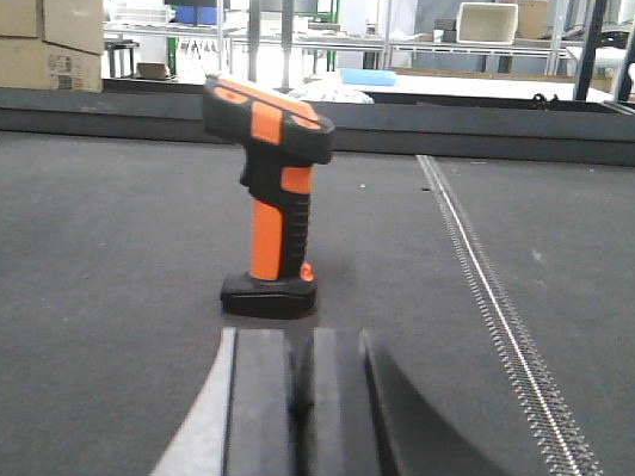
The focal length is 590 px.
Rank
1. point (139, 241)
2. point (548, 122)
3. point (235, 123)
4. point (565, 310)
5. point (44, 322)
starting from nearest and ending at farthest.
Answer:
point (235, 123) → point (44, 322) → point (565, 310) → point (139, 241) → point (548, 122)

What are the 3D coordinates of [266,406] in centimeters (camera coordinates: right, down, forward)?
(-0.8, 2.6, 9.3)

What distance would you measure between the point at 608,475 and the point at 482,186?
0.548m

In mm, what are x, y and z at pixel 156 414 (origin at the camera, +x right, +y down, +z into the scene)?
(-95, 105, 355)

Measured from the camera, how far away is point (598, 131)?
936 mm

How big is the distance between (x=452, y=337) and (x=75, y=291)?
30.8 centimetres

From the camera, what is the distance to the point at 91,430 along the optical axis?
0.339 m

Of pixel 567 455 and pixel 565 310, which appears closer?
pixel 567 455

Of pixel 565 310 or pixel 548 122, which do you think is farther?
pixel 548 122

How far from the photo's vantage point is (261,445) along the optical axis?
0.086 meters

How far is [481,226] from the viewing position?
2.245ft

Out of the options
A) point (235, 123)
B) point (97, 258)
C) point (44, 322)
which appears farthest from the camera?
point (97, 258)

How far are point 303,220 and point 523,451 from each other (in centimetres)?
19.5

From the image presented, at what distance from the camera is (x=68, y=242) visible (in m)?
0.587

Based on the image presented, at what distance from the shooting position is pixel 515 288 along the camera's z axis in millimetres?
543

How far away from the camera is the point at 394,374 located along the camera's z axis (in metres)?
0.100

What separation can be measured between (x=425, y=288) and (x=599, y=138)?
57.0cm

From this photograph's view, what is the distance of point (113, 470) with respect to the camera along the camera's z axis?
0.312m

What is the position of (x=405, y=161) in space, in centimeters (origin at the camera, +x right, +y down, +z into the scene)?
(14.1, -12.3, 95.4)

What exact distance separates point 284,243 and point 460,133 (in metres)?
0.615

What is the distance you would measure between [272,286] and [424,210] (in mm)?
344

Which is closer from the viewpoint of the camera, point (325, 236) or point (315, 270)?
point (315, 270)

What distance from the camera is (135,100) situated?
97.0 cm
